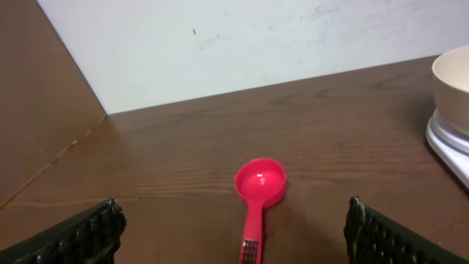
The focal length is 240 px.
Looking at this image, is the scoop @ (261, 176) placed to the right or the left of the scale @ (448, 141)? left
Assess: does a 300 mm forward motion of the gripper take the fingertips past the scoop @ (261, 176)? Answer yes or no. yes
